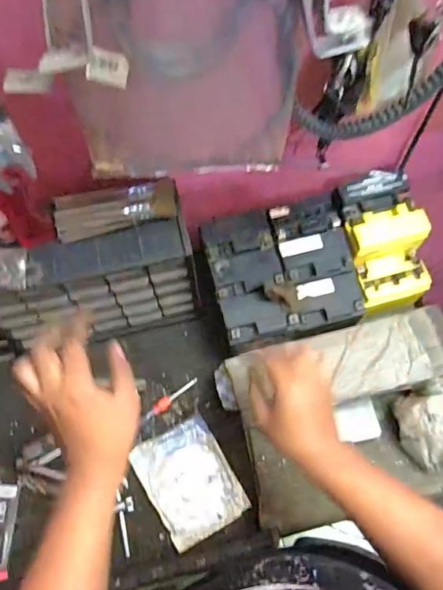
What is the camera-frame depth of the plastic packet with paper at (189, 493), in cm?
69.5
